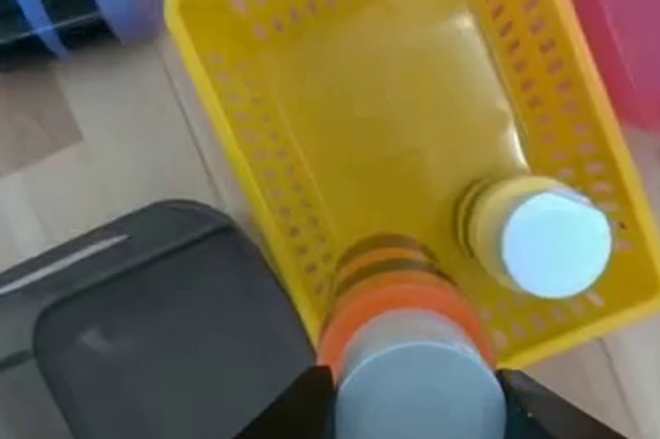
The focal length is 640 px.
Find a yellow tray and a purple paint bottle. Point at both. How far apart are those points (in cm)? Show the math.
Yellow tray: pixel (382, 44), depth ≈ 24.9 cm
Purple paint bottle: pixel (22, 14), depth ≈ 22.7 cm
Offset across the image ≈ 12.9 cm
Depth offset = 24.9 − 22.7 = 2.2 cm
Distance = √(offset across the image² + depth offset²) = √(12.9² + 2.2²) = 13.1 cm
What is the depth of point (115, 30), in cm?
23.4
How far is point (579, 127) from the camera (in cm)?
20.9
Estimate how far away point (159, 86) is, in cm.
25.9
